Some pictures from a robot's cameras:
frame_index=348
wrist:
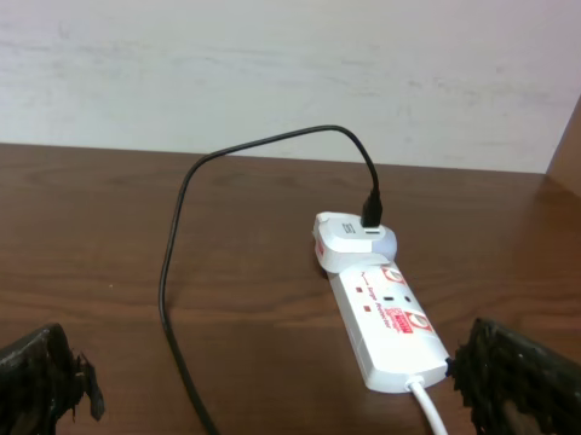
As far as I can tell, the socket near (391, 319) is 12.2 inches from the camera.
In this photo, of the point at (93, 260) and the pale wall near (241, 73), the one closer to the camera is the point at (93, 260).
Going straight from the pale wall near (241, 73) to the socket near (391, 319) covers 16.0 inches.
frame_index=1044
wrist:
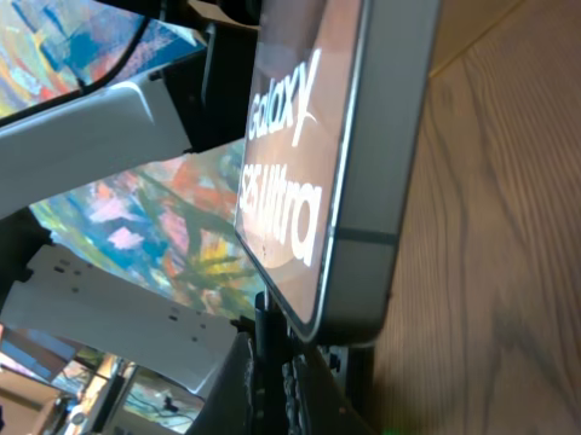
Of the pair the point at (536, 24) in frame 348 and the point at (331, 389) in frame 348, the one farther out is the point at (536, 24) in frame 348.
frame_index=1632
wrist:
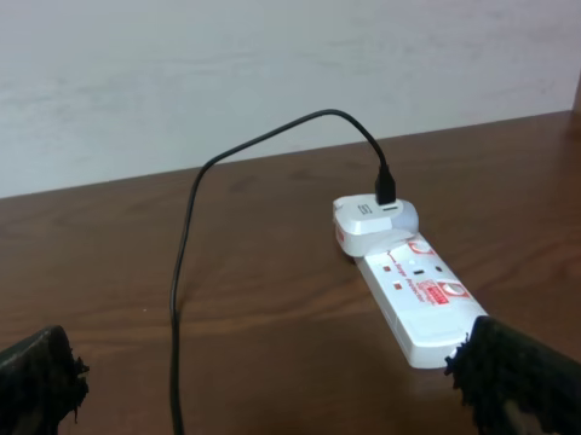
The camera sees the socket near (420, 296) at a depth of 11.8 inches.
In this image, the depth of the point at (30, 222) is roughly 20.0 inches.
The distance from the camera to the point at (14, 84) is 20.0 inches.
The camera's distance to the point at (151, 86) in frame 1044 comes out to 9.2 inches.
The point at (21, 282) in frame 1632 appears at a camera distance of 15.7 inches.
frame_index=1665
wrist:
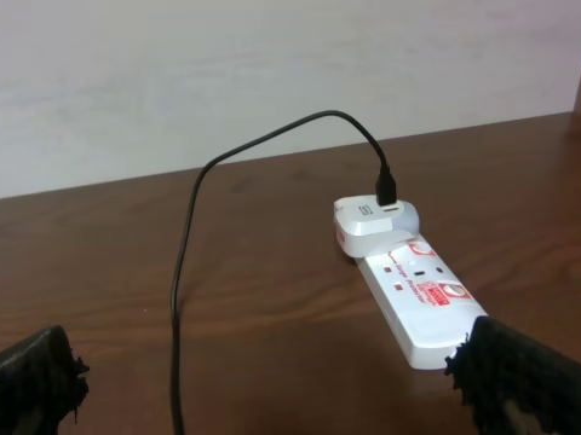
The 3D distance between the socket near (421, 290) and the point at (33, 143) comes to 22.2 inches.
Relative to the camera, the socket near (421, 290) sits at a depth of 12.0 inches.
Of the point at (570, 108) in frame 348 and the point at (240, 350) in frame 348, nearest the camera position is the point at (240, 350) in frame 348.
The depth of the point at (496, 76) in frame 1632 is 24.6 inches.
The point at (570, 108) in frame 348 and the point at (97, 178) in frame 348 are 28.6 inches apart.
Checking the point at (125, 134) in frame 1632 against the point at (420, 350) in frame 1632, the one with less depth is the point at (420, 350) in frame 1632.
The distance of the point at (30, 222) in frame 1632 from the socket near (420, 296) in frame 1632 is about 19.6 inches.
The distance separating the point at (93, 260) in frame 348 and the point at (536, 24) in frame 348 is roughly 26.0 inches.
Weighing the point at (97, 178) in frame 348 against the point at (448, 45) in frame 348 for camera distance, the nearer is the point at (97, 178) in frame 348.
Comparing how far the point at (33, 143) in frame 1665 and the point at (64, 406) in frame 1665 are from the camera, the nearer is the point at (64, 406) in frame 1665.
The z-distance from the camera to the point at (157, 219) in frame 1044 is 47.0 inches.
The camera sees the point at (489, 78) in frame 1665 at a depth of 24.5 inches.
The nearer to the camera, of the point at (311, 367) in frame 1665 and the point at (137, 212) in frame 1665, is the point at (311, 367) in frame 1665.
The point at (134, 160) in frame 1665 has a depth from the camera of 23.3 inches.
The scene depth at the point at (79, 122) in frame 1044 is 9.3 inches.
